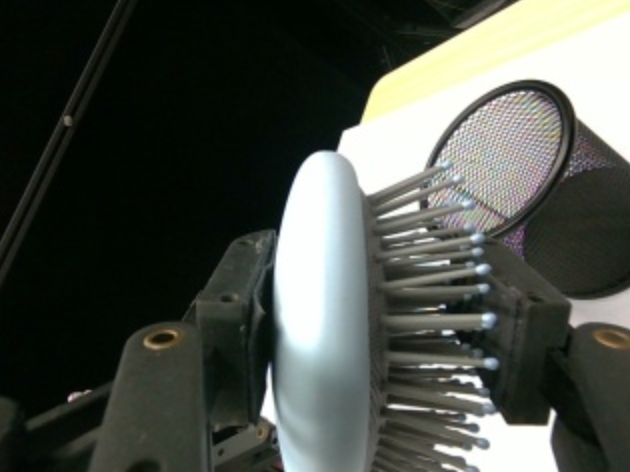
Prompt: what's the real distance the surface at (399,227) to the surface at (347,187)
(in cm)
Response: Best guess: 1.4 cm.

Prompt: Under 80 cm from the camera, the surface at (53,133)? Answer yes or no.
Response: No

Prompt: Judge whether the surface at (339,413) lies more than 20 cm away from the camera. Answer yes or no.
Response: No

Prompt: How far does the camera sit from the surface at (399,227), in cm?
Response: I'd estimate 9.2 cm.

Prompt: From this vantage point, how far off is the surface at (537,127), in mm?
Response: About 208 mm from the camera.

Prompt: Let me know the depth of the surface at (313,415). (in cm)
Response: I'd estimate 7.2 cm.

